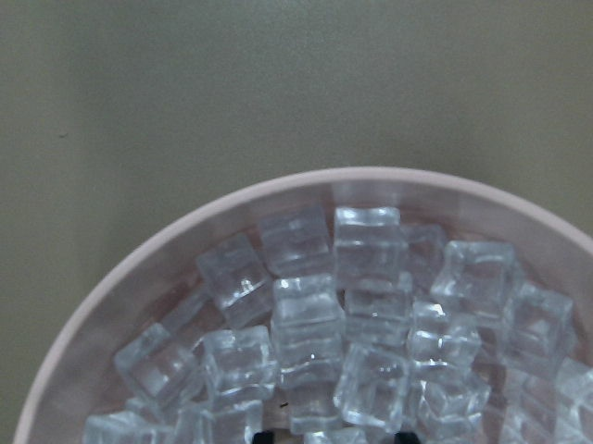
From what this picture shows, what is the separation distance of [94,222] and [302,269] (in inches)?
4.97

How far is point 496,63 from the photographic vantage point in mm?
211

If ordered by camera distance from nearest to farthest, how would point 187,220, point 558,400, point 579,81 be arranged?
point 187,220
point 558,400
point 579,81

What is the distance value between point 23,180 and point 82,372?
129mm

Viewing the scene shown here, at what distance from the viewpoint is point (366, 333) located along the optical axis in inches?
6.01

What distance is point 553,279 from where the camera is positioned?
138 mm

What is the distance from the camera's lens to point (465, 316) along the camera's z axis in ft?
0.485

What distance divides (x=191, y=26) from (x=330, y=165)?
98 millimetres

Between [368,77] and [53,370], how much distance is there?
0.588ft

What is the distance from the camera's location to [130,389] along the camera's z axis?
15.2 centimetres

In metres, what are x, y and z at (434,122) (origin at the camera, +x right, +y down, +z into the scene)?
(0.068, -0.049, 0.212)

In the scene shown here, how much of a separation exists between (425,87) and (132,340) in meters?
0.174

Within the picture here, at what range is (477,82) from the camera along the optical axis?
0.212 metres

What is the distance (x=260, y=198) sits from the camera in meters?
0.119

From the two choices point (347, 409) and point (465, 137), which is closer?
point (347, 409)

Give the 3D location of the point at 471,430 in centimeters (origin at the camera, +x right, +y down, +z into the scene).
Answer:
(6.8, 8.2, 16.7)

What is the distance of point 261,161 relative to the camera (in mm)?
214

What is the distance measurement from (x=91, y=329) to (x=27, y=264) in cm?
12.2

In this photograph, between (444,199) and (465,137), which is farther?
(465,137)

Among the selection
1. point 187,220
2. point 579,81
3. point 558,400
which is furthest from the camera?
point 579,81

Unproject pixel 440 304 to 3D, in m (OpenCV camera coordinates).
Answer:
(0.050, 0.029, 0.149)

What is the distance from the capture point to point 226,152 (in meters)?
0.214

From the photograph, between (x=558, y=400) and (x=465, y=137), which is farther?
(x=465, y=137)
